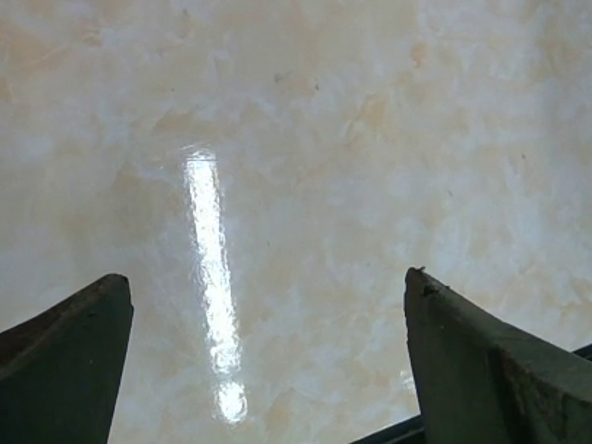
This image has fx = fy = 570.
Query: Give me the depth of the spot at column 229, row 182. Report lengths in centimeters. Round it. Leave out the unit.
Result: 27
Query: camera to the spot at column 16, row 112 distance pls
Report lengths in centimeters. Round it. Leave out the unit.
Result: 22
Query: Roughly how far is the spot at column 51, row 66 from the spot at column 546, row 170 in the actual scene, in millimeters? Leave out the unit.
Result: 318
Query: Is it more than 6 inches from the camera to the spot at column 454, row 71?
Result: Yes
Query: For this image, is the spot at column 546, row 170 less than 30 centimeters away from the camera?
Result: No
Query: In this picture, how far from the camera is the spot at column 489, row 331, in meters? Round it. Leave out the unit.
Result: 0.10
